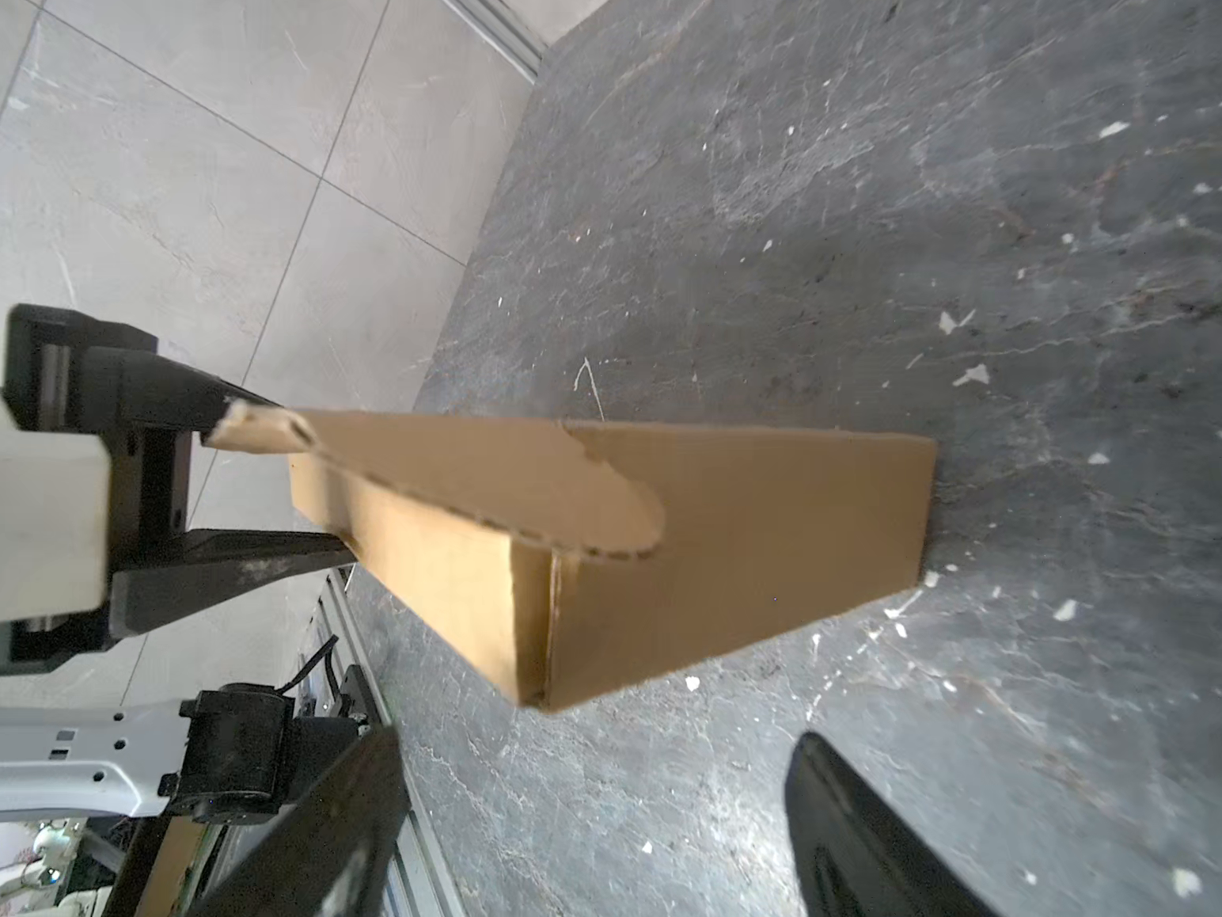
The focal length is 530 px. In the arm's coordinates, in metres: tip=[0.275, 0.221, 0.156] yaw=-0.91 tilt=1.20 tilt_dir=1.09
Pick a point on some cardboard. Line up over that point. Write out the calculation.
Cardboard: at (707, 513)
Spot straight below the gripper: (902, 767)
Offset right in the picture: about 0.020 m (measured parallel to the ground, though from here the point appears left of the landing spot)
Offset up in the picture: about 0.043 m
Picture right, in the arm's axes = (cos(yaw), sin(yaw)) = (cos(-0.91), sin(-0.91)) = (0.614, -0.790)
Picture up, in the arm's axes = (-sin(yaw), cos(yaw)) = (0.790, 0.614)
Move = offset right * picture right + offset up * picture up = 0.020 * (0.614, -0.790) + 0.043 * (0.790, 0.614) = (0.046, 0.011) m
New position = tip + move = (0.275, 0.221) + (0.046, 0.011) = (0.321, 0.232) m
Length of the move = sqrt(0.046^2 + 0.011^2) = 0.047 m
Lined up before moving (within 0.02 m)? 0.047 >= 0.02, so no
